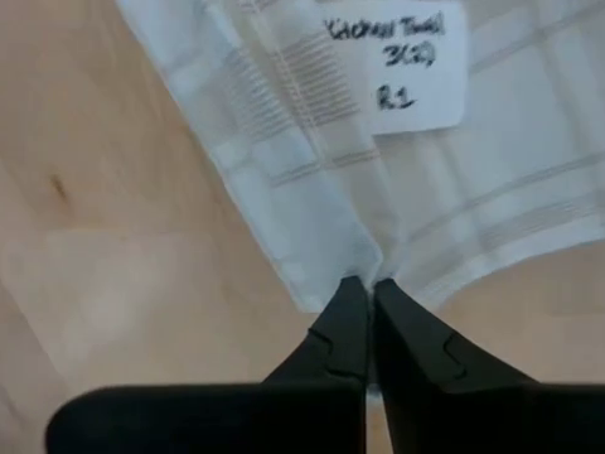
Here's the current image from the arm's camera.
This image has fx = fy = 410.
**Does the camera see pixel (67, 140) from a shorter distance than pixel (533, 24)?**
no

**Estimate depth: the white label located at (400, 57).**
13.4 cm

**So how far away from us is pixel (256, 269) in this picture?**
19.1 cm

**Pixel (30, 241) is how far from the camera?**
22.6 cm

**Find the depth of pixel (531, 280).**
15.5 cm

